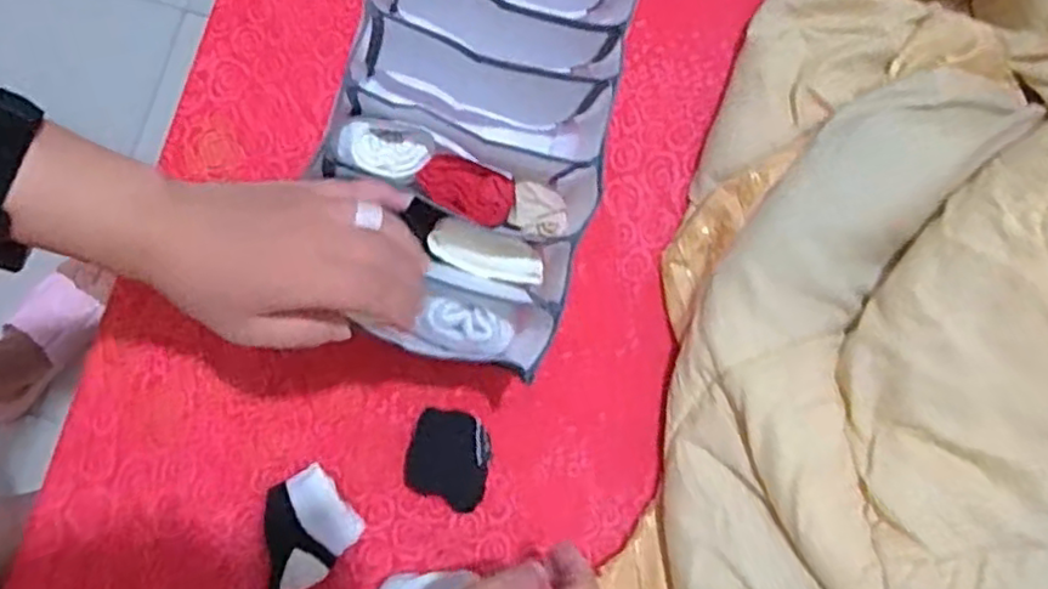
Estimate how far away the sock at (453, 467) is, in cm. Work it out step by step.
Opposite edges: (456, 409), (457, 514)
Actual size ≈ 7.6 cm
Size in the image = √((457 - 456)² + (514 - 409)²) = 105 px
Focal length ≈ 740 px
Depth = focal length × actual size / size in the image = 740 × 7.6 / 105 = 53.6 cm
